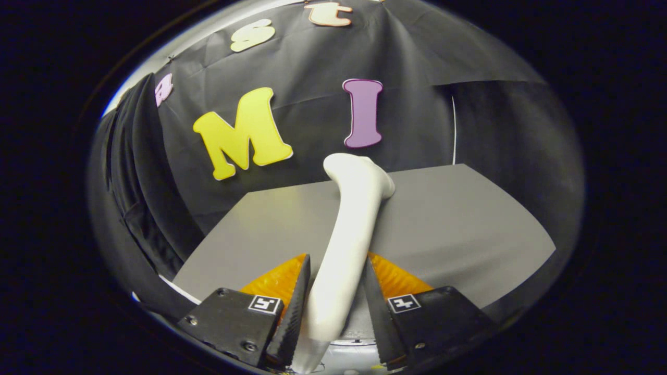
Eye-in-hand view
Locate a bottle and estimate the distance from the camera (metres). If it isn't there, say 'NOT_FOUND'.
NOT_FOUND
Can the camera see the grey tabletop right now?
Yes
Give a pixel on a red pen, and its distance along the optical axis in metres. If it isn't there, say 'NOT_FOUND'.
NOT_FOUND
